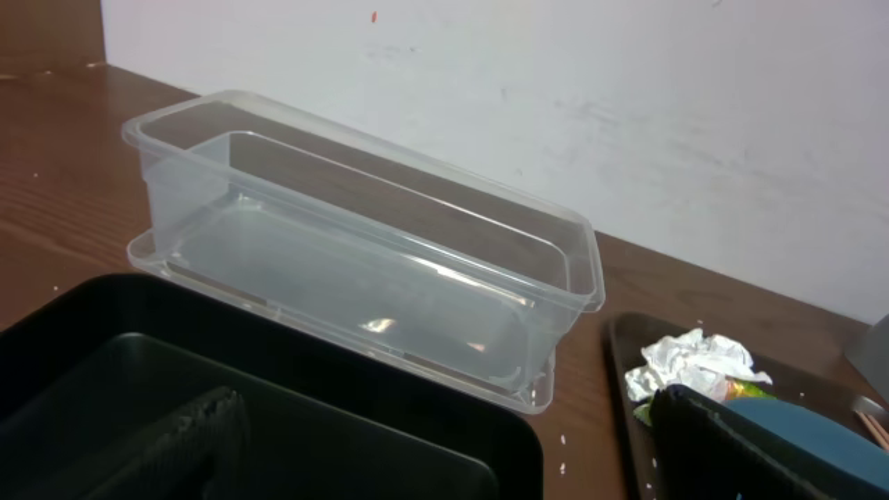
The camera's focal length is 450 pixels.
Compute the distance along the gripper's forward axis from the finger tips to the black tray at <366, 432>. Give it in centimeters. About 12.3 centimetres.
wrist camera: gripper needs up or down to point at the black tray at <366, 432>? Down.
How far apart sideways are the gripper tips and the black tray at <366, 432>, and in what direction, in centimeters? 4.8 centimetres left.
